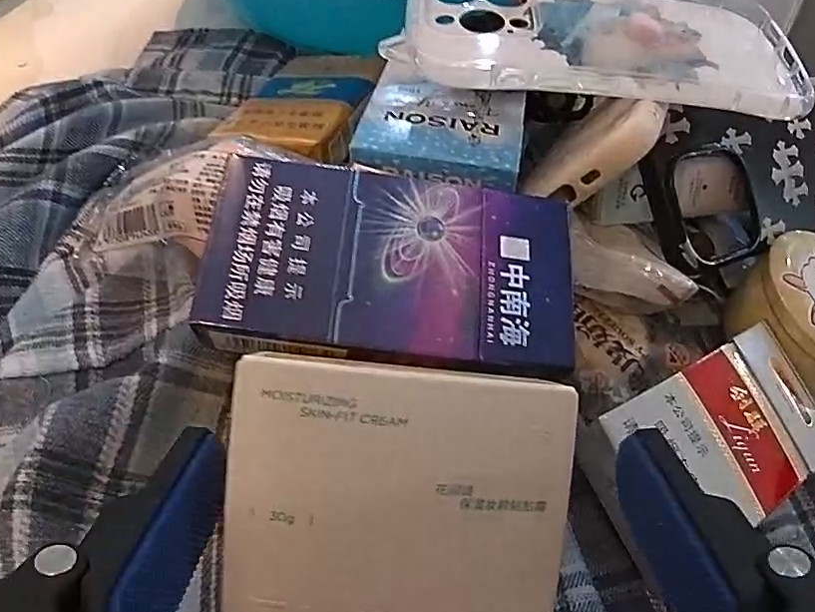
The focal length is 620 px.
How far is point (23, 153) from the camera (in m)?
0.208
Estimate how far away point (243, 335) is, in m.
0.138
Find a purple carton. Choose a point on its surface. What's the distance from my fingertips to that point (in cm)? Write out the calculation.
Where the fingertips would meet: pixel (420, 431), depth: about 13.1 cm
Purple carton: pixel (320, 257), depth: about 14.8 cm
Forward = object depth - fingertip depth = 14.8 - 13.1 = 1.7 cm
Right of the fingertips: about -2.4 cm
Down from the fingertips: about -3.8 cm
Straight-line distance = sqrt(forward^2 + right^2 + down^2) = sqrt(1.7^2 + (-2.4)^2 + (-3.8)^2) = 4.8 cm
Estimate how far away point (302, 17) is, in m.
0.305
